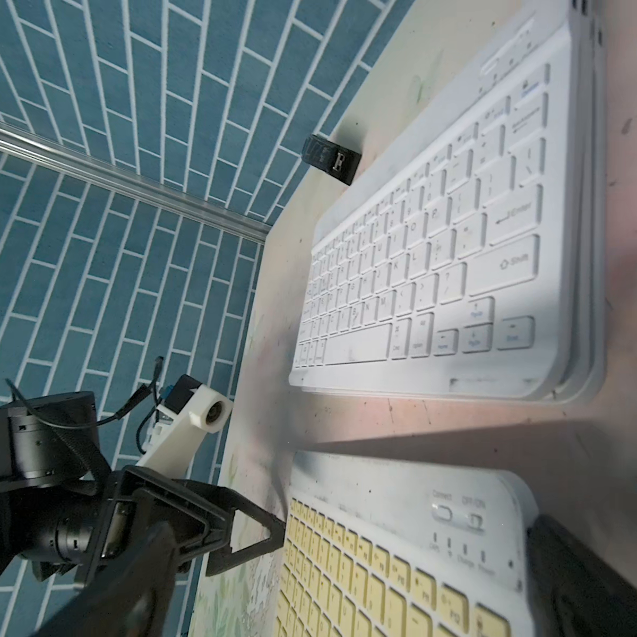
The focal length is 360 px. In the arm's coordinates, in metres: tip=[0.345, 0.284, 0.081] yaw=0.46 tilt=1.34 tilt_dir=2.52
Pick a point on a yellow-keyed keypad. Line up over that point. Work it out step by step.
Yellow-keyed keypad: at (353, 589)
Spot straight below the gripper: (478, 542)
Error right in the image ≈ -0.089 m
Error up in the image ≈ -0.014 m
Image right, in the arm's axes = (cos(yaw), sin(yaw)) = (cos(0.46), sin(0.46)) = (0.896, 0.444)
Image up, in the arm's axes = (-sin(yaw), cos(yaw)) = (-0.444, 0.896)
Move = error right × image right + error up × image up = -0.089 × (0.896, 0.444) + (-0.014) × (-0.444, 0.896) = (-0.074, -0.052) m
Target = tip + move = (0.345, 0.284) + (-0.074, -0.052) = (0.271, 0.232) m
Length of the move = √((-0.074)² + (-0.052)²) = 0.090 m
Lined up before the move (within 0.02 m)? 0.090 ≥ 0.02, so no
